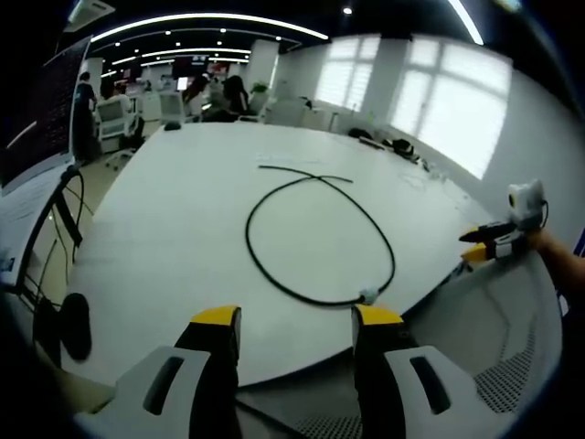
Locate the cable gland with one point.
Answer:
(367, 295)

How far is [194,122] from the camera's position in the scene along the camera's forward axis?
188.9 cm

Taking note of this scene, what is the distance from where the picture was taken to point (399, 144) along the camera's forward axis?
1.39 m

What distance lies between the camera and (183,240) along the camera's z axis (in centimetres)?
28.9

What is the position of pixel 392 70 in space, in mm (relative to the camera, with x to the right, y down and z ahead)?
(1451, -2250, 1972)

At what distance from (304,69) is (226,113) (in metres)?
2.79

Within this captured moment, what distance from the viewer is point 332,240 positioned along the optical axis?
0.37 meters

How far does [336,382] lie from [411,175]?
112.8 cm

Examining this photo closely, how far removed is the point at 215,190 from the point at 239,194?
6.1 centimetres

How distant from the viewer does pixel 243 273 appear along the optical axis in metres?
0.27

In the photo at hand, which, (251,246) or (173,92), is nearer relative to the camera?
(251,246)

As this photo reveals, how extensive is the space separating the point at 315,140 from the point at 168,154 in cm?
73.7

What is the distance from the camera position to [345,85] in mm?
2765

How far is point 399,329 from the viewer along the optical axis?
0.240 ft

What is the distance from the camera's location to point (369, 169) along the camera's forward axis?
80.1 centimetres

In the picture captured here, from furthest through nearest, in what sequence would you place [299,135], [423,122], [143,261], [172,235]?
[423,122], [299,135], [172,235], [143,261]

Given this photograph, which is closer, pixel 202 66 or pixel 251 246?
pixel 251 246

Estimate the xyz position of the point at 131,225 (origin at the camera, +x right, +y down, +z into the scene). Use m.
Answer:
(-0.319, 0.009, 0.275)
